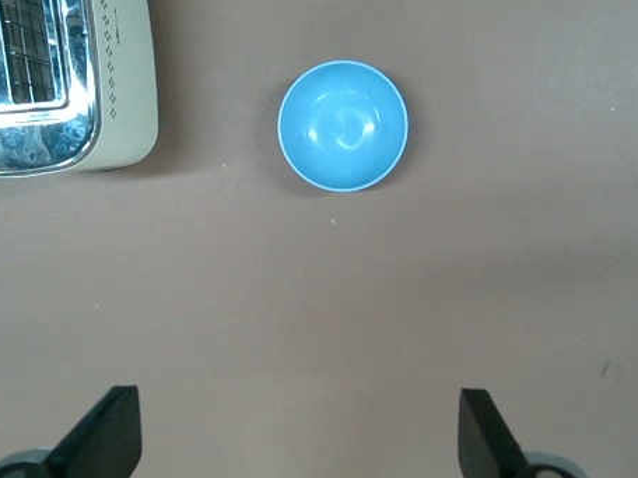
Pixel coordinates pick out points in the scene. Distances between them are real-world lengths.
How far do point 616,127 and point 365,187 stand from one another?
292mm

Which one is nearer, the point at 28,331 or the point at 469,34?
the point at 469,34

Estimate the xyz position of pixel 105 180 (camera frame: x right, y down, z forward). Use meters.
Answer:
(-0.244, -0.067, 0.622)

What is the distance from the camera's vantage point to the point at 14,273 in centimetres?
64.1

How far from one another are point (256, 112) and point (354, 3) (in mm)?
162

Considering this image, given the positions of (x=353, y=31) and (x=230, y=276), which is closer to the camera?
(x=353, y=31)

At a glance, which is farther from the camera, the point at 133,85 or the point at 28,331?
the point at 28,331

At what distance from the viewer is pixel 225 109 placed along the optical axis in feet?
2.00

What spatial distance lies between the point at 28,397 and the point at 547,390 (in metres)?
0.62

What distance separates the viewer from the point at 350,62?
1.888 feet

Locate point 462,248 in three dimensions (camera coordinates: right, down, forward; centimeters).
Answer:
(16.6, 1.0, 62.4)

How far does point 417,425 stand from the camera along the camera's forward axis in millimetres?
658

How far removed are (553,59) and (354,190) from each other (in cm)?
26.8

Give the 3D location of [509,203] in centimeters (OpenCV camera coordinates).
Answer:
(21.9, -4.1, 61.5)

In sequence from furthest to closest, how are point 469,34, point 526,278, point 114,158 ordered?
point 526,278 > point 469,34 > point 114,158

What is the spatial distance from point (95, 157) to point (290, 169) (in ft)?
0.70

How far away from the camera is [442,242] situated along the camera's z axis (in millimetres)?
624

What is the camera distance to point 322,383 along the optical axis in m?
0.65

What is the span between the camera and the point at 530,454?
65.9cm

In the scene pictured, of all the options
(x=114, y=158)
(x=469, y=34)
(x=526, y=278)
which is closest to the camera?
(x=114, y=158)

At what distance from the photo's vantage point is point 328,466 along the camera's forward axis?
0.67 metres

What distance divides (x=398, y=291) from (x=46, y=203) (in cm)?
41.8

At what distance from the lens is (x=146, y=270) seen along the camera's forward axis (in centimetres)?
63.7
